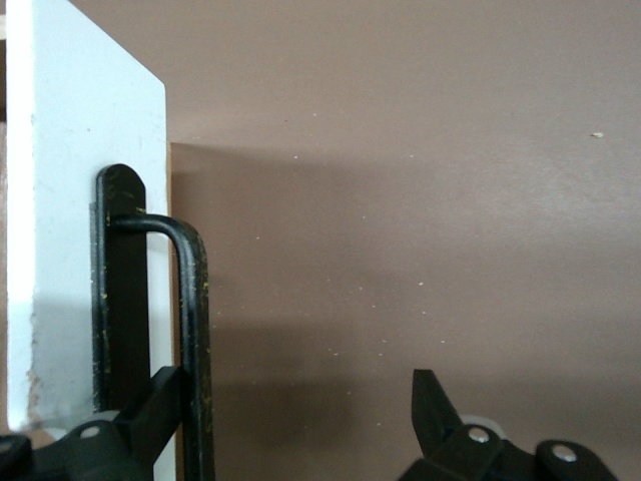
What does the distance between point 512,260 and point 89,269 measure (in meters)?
0.261

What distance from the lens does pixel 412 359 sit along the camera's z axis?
0.285m

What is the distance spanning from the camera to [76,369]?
0.134 metres

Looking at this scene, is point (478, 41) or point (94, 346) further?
point (478, 41)

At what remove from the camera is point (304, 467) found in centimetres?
29.1

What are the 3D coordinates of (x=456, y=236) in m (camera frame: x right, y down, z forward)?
(0.098, -0.006, 0.285)

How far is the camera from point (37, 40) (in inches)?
5.28

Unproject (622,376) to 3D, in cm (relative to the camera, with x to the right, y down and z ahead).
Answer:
(20.5, 9.0, 26.4)

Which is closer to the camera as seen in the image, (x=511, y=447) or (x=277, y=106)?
(x=511, y=447)

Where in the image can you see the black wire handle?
(192, 331)

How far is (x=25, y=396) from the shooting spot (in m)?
0.118

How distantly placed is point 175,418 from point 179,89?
0.896 feet

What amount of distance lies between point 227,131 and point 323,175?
8.7 cm

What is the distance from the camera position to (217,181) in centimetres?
31.3

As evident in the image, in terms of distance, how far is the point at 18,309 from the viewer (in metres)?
0.122

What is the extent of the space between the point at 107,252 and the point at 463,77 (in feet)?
0.883

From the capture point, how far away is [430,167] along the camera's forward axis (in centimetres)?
29.1

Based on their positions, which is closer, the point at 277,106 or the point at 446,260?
the point at 446,260
